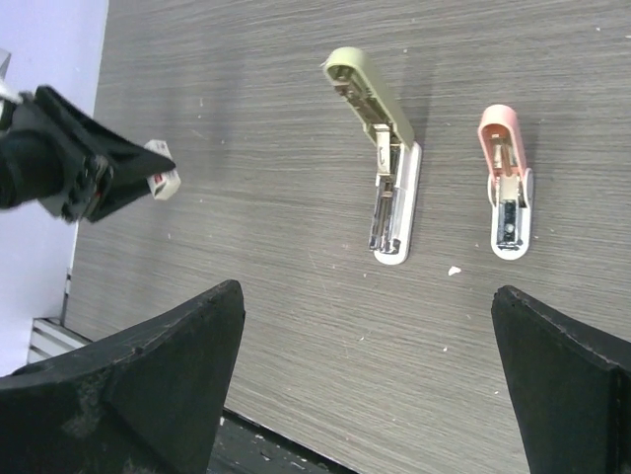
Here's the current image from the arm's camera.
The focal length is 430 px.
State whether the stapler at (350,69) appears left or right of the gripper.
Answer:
For the stapler at (350,69), it's left.
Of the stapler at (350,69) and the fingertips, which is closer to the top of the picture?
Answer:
The stapler at (350,69) is closer to the top edge than the fingertips.
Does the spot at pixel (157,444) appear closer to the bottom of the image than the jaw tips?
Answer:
Yes.
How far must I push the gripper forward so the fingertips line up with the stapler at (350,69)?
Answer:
Close to 17.5 centimeters.
